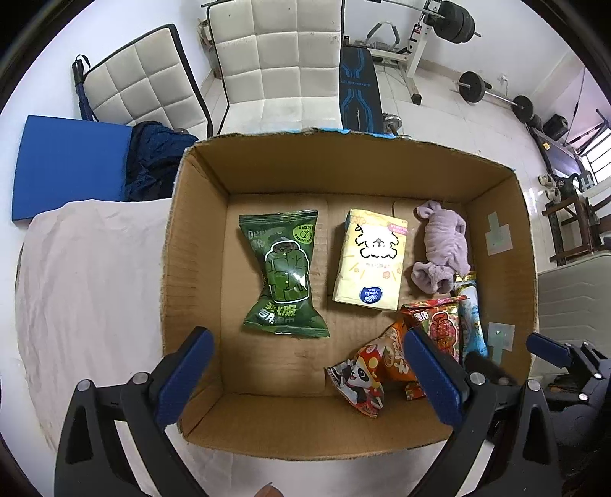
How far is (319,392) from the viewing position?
0.226m

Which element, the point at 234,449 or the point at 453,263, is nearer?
the point at 234,449

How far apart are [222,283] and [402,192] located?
0.743 ft

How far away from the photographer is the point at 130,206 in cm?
27.5

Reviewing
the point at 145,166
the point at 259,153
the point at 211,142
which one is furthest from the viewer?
the point at 145,166

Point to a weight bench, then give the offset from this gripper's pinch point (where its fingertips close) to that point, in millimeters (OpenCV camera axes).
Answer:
[357, 92], offset (250, -894, 851)

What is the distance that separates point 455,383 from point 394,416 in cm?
15.2

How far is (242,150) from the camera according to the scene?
0.178m

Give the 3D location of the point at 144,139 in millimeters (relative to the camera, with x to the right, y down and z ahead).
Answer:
(-524, -376, 539)

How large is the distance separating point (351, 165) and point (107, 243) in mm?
355

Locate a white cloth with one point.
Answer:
(88,275)

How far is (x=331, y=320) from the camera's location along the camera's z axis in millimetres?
242

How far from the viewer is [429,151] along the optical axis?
171 mm

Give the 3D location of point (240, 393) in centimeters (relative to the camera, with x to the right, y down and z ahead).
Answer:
(-7.8, 15.1, 22.3)

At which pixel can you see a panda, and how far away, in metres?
(367, 375), 0.197 metres

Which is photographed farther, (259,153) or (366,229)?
(366,229)

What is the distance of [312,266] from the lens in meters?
0.250

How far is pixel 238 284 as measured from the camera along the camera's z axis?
0.244 m

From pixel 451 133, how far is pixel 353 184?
1.416 meters

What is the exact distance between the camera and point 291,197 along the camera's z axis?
0.855ft

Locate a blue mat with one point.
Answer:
[73,164]
